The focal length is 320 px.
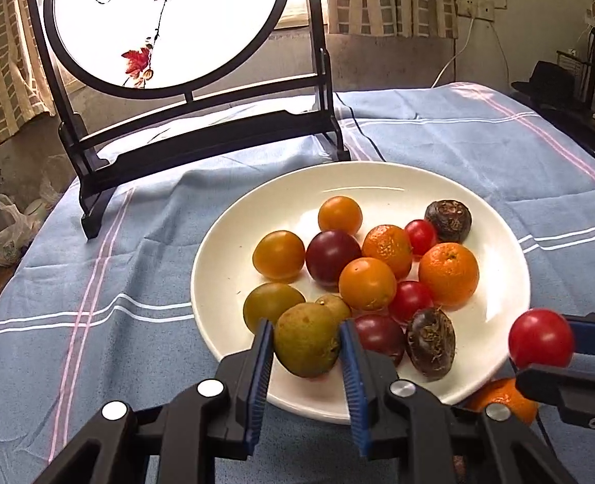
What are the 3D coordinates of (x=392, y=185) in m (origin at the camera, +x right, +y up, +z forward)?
(0.096, 0.057, 0.306)

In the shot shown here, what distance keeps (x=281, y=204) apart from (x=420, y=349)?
196 mm

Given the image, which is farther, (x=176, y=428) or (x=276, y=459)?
(x=276, y=459)

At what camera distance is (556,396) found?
0.075 m

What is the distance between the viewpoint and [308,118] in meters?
0.397

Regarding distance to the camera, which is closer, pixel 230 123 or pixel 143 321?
pixel 143 321

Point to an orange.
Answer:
(508,402)

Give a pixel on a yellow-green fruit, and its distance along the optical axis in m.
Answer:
(307, 340), 0.104 m

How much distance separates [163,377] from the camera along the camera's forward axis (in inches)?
7.87

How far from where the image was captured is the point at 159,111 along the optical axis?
0.347 meters

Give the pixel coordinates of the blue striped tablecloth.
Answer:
(104, 324)

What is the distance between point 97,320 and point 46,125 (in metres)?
1.129

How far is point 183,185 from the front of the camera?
378 millimetres

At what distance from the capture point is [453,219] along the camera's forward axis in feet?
0.789

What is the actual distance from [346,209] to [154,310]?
0.184 metres

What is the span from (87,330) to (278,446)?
20.0 centimetres

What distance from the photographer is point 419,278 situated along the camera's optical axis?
206 mm

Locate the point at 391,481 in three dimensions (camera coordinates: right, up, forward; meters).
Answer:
(0.051, -0.133, 0.133)

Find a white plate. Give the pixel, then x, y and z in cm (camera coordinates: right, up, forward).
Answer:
[233,241], at (-5.6, 0.1, 27.1)

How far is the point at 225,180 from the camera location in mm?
393

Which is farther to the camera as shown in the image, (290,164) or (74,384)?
(290,164)
